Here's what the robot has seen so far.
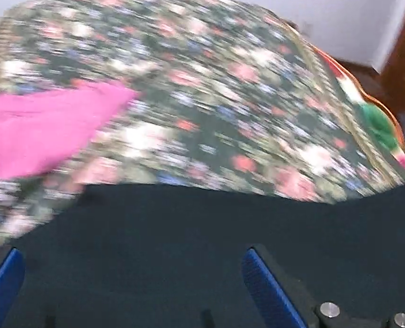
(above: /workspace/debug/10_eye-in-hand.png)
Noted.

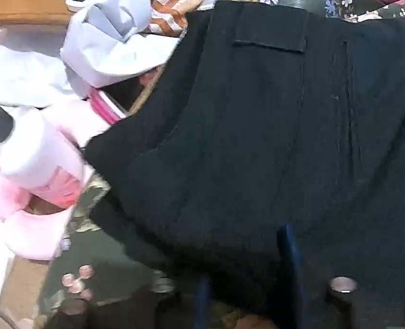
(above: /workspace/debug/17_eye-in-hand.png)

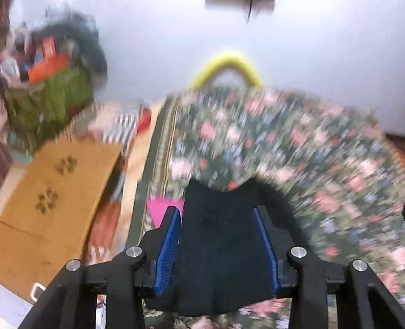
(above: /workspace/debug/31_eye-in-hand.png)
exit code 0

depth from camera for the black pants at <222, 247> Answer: About 0.315 metres from the camera.
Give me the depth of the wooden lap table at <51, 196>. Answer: I'd say 0.455 metres.
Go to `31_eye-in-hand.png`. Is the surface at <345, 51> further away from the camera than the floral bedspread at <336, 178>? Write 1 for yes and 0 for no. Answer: 1
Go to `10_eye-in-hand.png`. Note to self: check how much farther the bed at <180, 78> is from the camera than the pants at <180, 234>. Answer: Close to 0.189 metres.
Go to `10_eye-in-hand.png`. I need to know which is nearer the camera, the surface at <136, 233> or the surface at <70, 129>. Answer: Going with the surface at <136, 233>.
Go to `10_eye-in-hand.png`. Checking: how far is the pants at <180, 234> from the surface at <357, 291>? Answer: 0.178 metres
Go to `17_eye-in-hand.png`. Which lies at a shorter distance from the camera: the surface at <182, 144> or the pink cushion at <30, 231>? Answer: The surface at <182, 144> is closer.
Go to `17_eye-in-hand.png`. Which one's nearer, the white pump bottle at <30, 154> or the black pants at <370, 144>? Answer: The black pants is nearer the lens.
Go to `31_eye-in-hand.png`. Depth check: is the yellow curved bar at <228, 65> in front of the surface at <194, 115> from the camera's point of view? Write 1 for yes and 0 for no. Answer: 0
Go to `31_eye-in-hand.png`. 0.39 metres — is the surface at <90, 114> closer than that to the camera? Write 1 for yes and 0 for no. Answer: 0
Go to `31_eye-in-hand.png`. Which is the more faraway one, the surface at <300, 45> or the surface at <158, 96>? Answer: That's the surface at <158, 96>.
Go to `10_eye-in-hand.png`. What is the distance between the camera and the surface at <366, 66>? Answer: About 2.115 metres.
